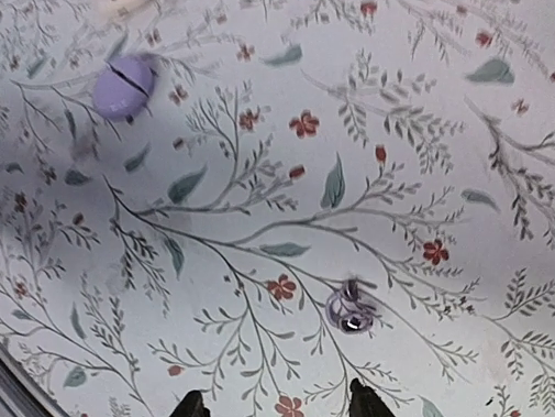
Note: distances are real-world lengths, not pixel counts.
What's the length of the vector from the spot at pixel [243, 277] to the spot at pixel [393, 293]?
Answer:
approx. 3.4 in
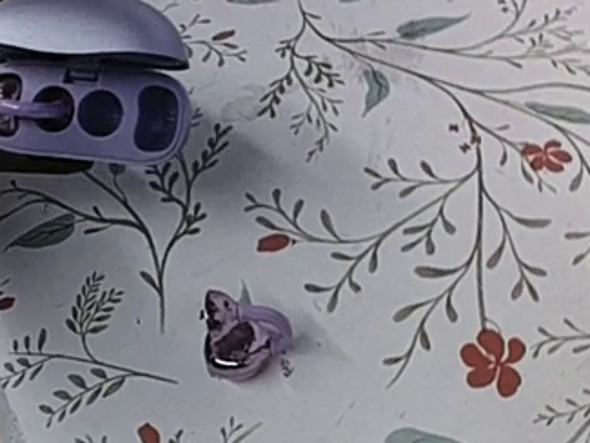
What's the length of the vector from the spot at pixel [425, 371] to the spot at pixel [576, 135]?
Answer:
approx. 3.8 in
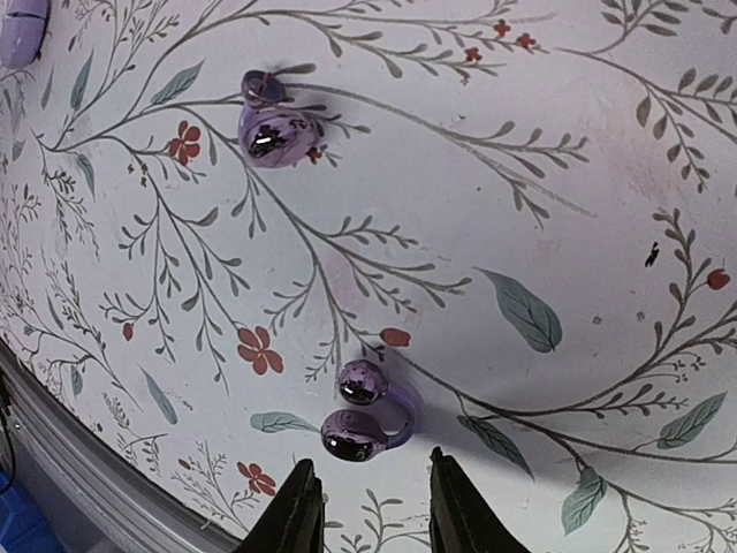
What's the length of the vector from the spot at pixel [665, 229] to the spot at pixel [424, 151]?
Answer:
approx. 2.4 in
